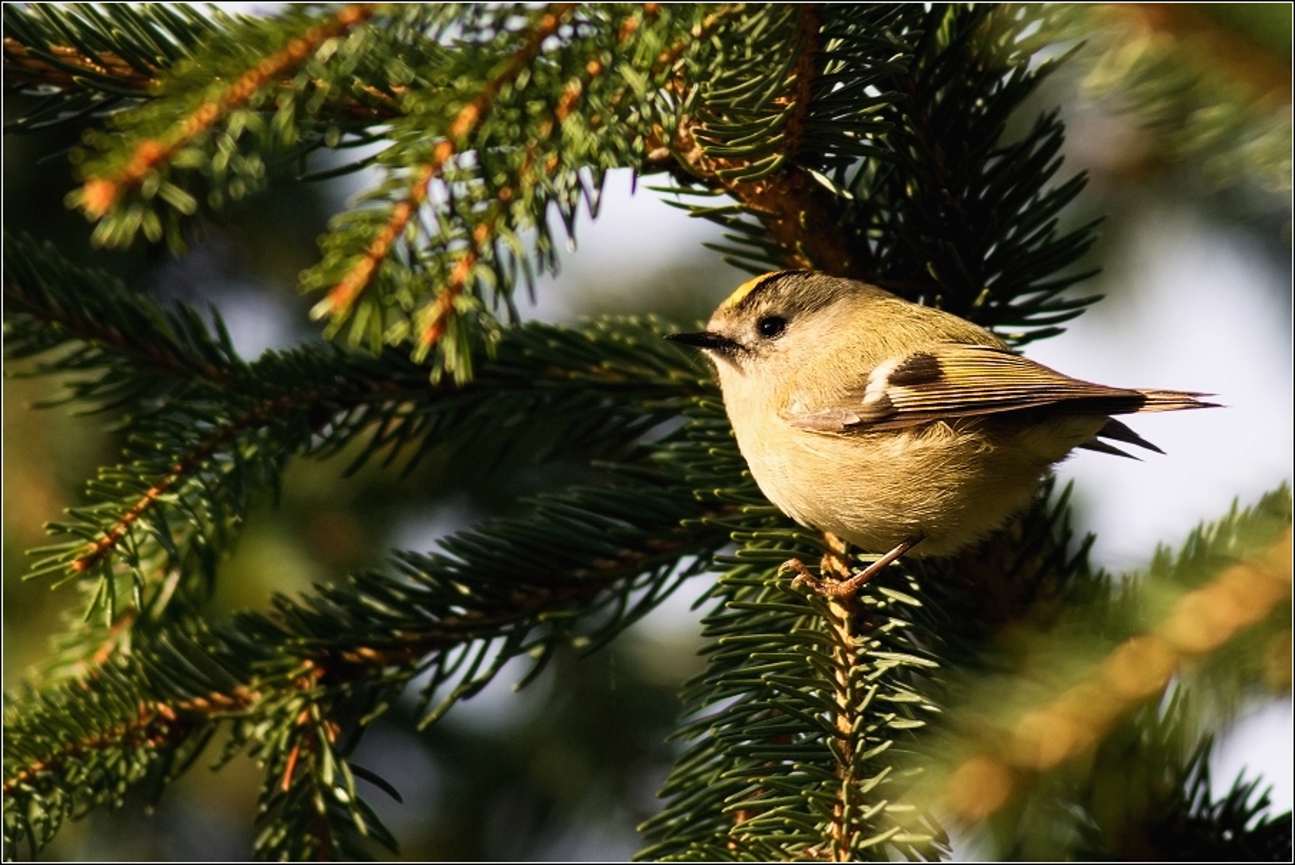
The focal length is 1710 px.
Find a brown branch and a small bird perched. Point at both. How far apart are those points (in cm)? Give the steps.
Brown branch: at (181, 474), depth ≈ 25.2 cm
Small bird perched: at (896, 413), depth ≈ 30.3 cm
Offset across the image ≈ 11.3 cm
Depth offset = 30.3 - 25.2 = 5.1 cm
Total distance = sqrt(offset across the image^2 + depth offset^2) = sqrt(11.3^2 + 5.1^2) = 12.4 cm
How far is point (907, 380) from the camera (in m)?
0.30
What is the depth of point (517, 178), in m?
0.21
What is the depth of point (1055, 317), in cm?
27.4
